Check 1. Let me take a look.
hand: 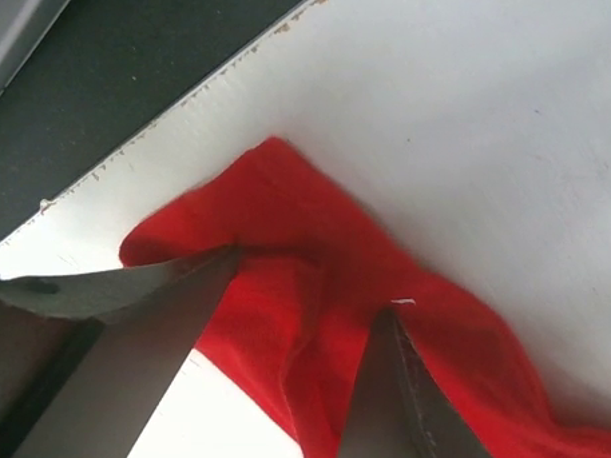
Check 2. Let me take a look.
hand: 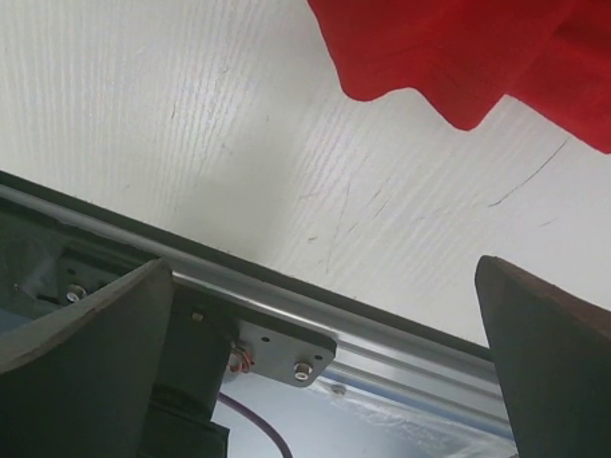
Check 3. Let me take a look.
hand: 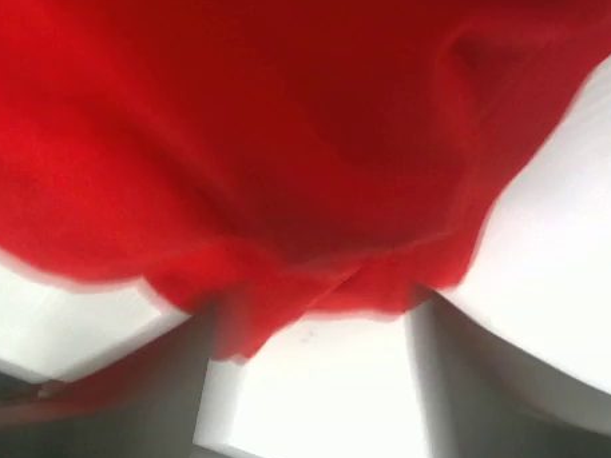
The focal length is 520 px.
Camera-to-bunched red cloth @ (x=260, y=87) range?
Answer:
12.9 cm
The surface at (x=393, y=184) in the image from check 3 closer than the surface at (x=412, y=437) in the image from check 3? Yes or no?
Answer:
yes
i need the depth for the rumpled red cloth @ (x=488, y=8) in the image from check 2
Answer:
17.0 cm
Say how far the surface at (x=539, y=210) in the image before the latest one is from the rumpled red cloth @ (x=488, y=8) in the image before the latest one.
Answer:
11.9 cm
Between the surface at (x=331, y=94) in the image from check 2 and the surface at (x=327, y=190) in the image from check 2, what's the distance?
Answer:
5.8 cm
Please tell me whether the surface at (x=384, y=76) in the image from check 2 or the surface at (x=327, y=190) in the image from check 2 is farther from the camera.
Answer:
the surface at (x=327, y=190) in the image from check 2
